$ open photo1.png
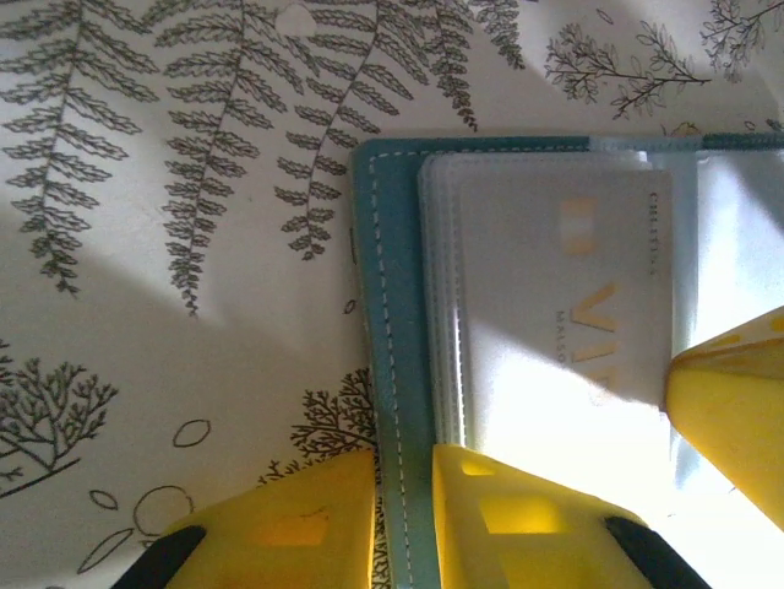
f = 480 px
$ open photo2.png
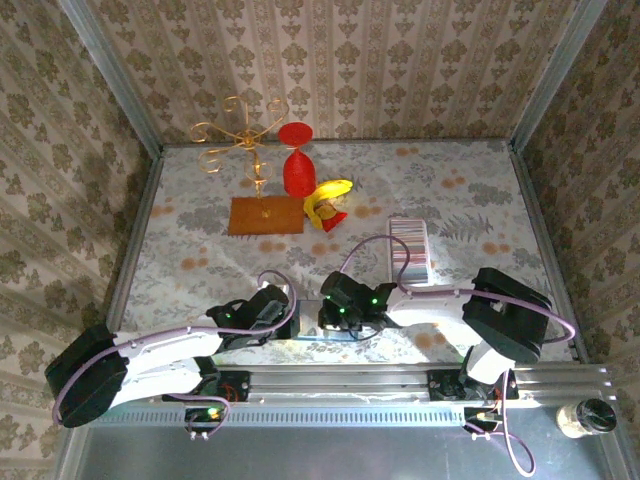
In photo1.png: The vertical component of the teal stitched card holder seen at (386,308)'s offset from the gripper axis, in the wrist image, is 1.2 inches up.
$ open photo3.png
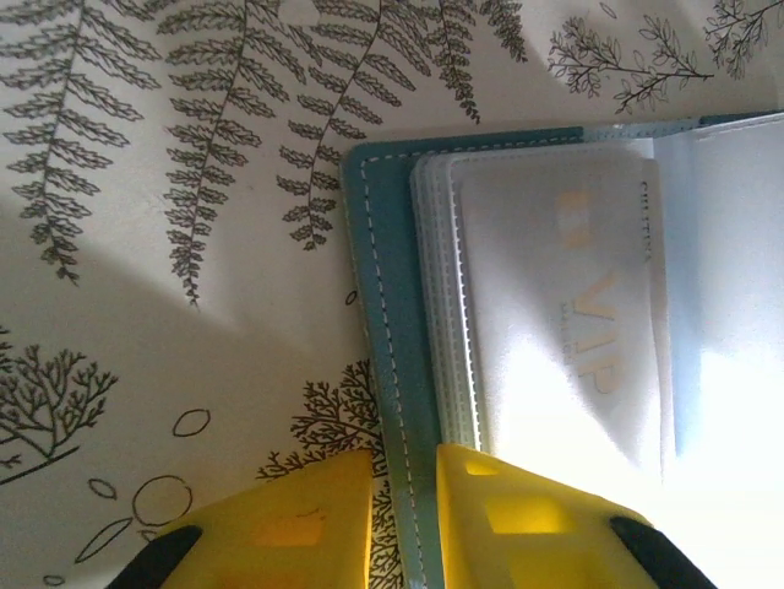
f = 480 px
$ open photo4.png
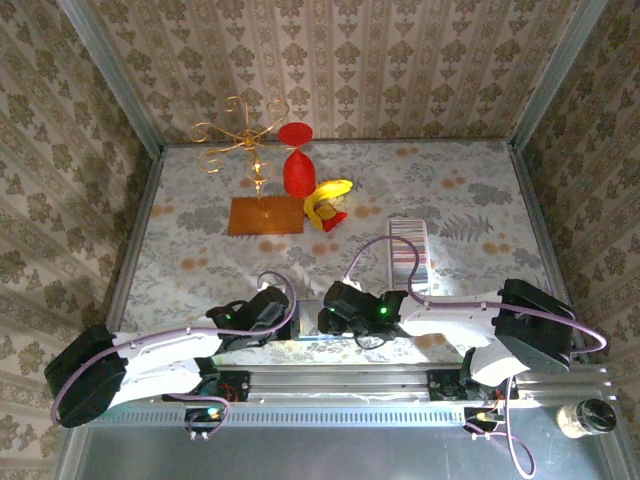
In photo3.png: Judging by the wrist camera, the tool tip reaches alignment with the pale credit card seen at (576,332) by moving up.
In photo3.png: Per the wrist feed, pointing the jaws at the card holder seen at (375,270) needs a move up.
